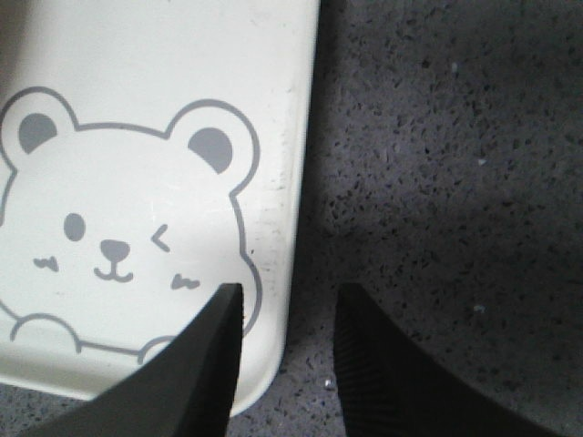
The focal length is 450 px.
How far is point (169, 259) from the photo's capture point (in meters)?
0.17

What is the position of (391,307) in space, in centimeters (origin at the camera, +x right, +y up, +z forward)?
(3.5, -3.6, 15.7)

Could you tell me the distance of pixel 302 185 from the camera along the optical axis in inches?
6.29

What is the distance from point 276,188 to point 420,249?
0.05 m

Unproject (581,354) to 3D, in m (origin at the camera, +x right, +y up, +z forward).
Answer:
(0.093, -0.049, 0.146)

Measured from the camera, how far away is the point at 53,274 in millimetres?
179

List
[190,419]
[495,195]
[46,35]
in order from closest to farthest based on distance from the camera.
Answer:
[190,419], [495,195], [46,35]

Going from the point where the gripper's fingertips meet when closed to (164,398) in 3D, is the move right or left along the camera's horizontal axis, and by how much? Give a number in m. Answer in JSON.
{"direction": "left", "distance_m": 0.019}

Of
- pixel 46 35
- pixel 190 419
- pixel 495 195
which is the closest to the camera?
pixel 190 419

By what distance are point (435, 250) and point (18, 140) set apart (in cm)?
16.2

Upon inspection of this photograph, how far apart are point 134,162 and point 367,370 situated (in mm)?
121

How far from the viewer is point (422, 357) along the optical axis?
0.270 feet

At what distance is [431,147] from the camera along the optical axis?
15.0cm

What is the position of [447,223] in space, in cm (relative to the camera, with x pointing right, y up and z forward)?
(5.2, -0.7, 15.1)

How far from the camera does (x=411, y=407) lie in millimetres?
65

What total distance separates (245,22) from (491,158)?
0.09 metres

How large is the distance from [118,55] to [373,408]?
0.15m

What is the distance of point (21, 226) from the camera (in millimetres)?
180

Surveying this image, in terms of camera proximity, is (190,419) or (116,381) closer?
(190,419)

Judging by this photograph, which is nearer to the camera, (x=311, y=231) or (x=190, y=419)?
(x=190, y=419)

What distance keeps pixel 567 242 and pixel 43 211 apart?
0.616ft

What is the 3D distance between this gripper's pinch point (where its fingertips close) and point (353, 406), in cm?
3.1

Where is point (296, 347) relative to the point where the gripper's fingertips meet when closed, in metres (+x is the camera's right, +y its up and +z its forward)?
(0.002, -0.023, 0.044)

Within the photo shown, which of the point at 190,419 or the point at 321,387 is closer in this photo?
the point at 190,419

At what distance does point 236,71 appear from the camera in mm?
158

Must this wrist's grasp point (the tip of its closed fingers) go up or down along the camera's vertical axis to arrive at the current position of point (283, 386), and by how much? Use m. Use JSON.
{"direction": "down", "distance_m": 0.038}

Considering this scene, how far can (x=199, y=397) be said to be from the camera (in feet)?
0.22
